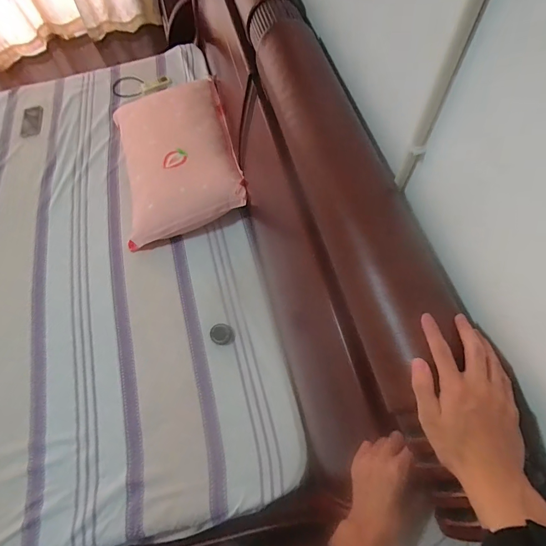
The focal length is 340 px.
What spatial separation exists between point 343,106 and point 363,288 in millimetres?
303

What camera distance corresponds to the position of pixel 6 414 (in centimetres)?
89.4

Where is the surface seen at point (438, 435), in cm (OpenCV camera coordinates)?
(16.1, 15.8, 32.9)

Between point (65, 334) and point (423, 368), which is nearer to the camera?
point (423, 368)

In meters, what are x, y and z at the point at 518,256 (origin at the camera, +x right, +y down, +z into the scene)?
(0.302, -0.021, 0.416)

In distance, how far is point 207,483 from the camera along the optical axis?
83.2 centimetres

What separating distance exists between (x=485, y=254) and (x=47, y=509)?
106.3cm

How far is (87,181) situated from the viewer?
1.211 metres

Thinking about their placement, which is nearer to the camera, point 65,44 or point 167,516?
point 167,516

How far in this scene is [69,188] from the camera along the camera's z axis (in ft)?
3.912

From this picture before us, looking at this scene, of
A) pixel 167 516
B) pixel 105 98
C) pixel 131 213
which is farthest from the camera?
pixel 105 98

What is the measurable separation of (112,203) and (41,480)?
0.816 metres

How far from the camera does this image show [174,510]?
80.2cm

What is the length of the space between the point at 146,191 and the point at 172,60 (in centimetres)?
72.5

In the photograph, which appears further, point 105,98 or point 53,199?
point 105,98

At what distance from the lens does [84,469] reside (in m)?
0.837

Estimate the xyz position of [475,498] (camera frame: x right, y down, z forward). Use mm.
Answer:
(175, 195, 292)

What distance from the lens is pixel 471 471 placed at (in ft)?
0.991

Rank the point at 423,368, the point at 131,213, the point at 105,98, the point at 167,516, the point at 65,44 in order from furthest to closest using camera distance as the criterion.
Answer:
the point at 65,44
the point at 105,98
the point at 131,213
the point at 167,516
the point at 423,368

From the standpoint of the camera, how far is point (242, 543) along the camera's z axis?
3.433 feet

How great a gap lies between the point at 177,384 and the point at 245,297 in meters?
0.308

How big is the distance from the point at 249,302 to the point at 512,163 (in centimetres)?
73.8

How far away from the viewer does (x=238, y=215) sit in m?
1.118
